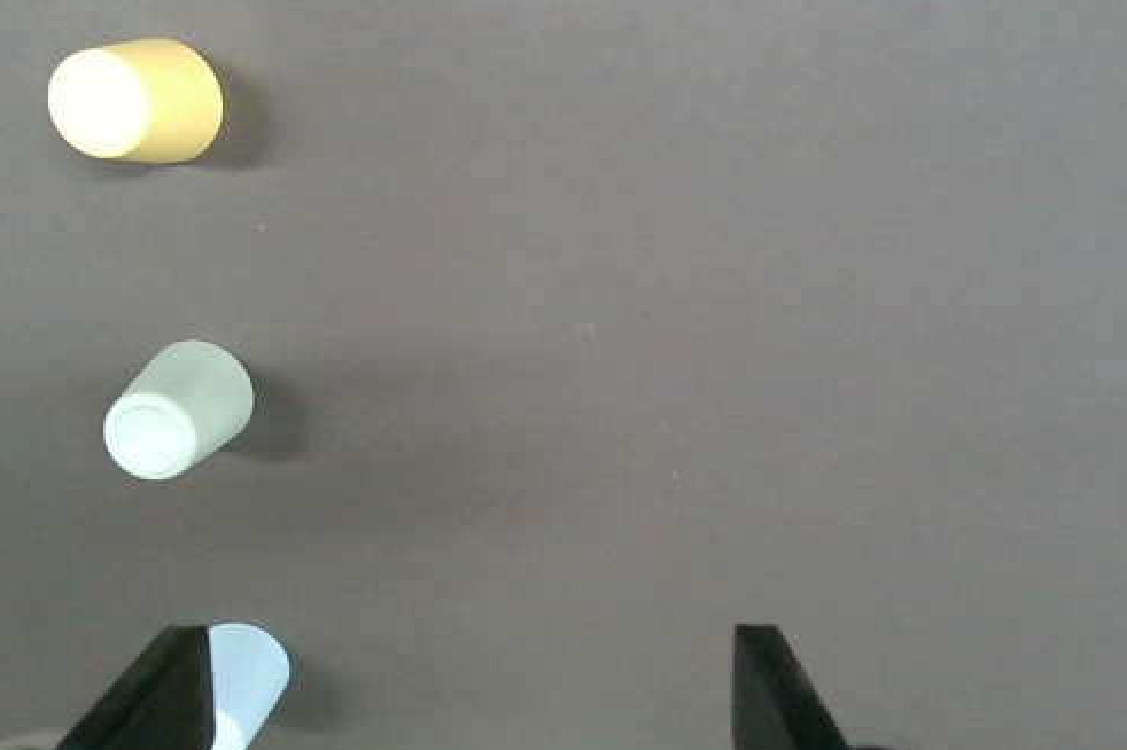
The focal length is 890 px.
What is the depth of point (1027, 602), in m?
0.646
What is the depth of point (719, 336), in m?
0.592
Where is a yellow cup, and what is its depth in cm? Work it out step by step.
Location: (143, 99)
Endpoints: (49, 100), (221, 100)
Apparent size = 221 - 49 = 172 px
True size: about 10.0 cm
Depth = focal length * true size / apparent size = 890 * 10.0 / 172 = 51.7 cm
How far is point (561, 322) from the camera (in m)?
0.591
